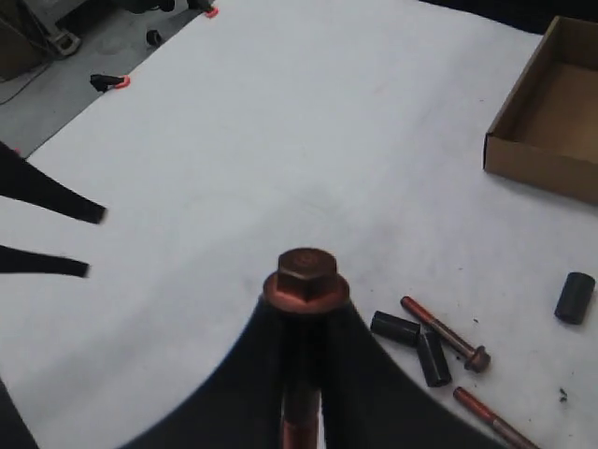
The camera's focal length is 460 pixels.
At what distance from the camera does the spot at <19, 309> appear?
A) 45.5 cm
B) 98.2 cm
A
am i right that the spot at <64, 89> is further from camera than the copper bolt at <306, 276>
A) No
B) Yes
B
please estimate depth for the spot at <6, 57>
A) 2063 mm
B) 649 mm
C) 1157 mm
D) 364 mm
A
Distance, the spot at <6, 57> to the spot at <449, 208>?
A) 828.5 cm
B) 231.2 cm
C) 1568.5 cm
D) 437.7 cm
B
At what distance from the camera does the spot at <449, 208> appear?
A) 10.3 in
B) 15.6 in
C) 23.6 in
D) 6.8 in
B
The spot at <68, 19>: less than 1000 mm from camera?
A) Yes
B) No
B
